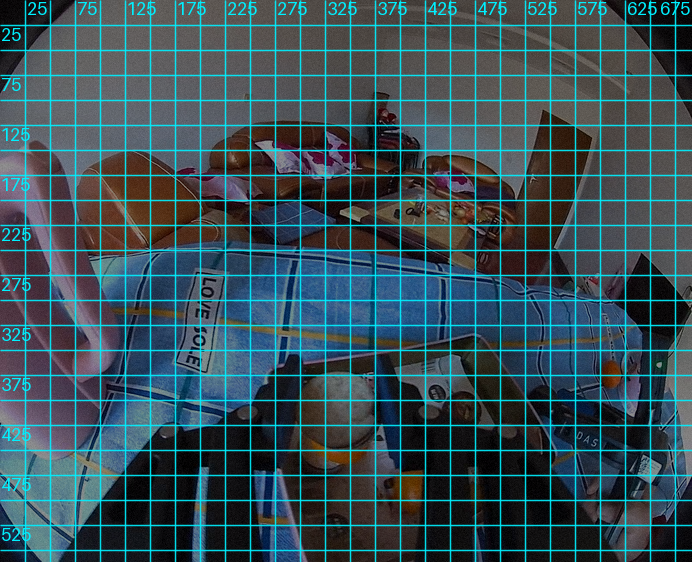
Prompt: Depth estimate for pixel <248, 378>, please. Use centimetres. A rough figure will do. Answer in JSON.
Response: {"result_cm": 20}

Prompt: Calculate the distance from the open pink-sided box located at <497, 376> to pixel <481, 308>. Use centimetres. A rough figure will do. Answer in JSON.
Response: {"result_cm": 9}

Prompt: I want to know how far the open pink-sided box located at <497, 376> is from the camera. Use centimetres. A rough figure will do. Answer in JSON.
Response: {"result_cm": 20}

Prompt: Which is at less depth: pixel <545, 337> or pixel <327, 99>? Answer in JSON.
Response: {"result": "pixel <545, 337>"}

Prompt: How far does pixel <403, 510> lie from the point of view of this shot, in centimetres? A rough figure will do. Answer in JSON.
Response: {"result_cm": 14}

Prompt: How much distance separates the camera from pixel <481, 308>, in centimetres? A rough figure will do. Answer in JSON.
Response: {"result_cm": 27}

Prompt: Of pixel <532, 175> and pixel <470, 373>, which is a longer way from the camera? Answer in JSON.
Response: {"result": "pixel <532, 175>"}

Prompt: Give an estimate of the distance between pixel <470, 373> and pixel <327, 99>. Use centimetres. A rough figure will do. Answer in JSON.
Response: {"result_cm": 345}

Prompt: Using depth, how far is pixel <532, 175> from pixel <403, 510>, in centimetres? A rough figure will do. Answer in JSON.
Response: {"result_cm": 431}

